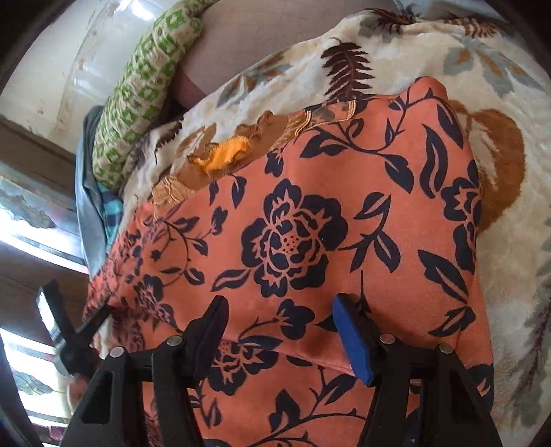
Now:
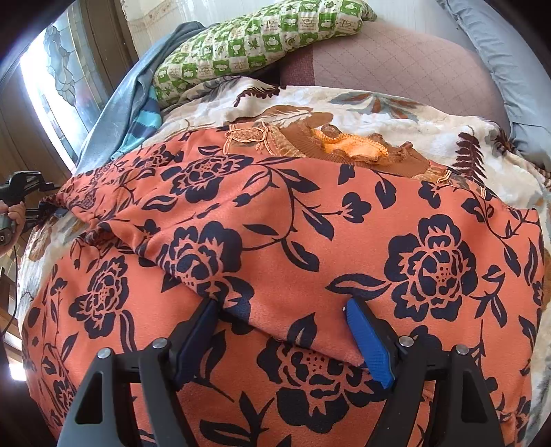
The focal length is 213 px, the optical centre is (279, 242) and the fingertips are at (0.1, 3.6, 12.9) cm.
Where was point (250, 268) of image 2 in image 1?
[170, 296]
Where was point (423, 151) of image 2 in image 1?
[289, 103]
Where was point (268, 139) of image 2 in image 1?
[172, 191]
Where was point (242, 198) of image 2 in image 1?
[155, 254]
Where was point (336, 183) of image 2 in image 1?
[208, 205]
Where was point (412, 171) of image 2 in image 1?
[269, 143]
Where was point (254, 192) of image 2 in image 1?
[162, 248]
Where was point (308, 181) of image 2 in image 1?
[192, 218]
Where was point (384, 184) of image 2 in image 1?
[237, 182]
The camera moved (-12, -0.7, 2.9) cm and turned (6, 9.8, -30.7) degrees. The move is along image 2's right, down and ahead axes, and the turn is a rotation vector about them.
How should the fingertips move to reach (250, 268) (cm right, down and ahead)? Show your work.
Match in image 1: (170, 296)
Lens distortion: too large to triangulate
Estimated depth ≈ 11.8 cm
Right of the camera = (x − centre x) × depth / focal length = (250 − 279) × 11.8 / 213 = -1.6 cm
Down from the camera = (y − centre y) × depth / focal length = (268 − 242) × 11.8 / 213 = 1.4 cm
From the fingertips = (right, down, depth) − fingertips = (-1.6, 1.4, 11.8) − (0.1, 3.6, 12.9) = (-1.7, -2.2, -1.1) cm
Between the fingers? no
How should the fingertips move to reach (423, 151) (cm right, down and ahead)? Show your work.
Match in image 1: (289, 103)
Lens distortion: too large to triangulate
Estimated depth ≈ 18.9 cm
Right of the camera ≈ 16.8 cm
Down from the camera ≈ -10.7 cm
From the fingertips = (right, down, depth) − fingertips = (16.8, -10.7, 18.9) − (0.1, 3.6, 12.9) = (16.7, -14.3, 6.0) cm
Between the fingers? no
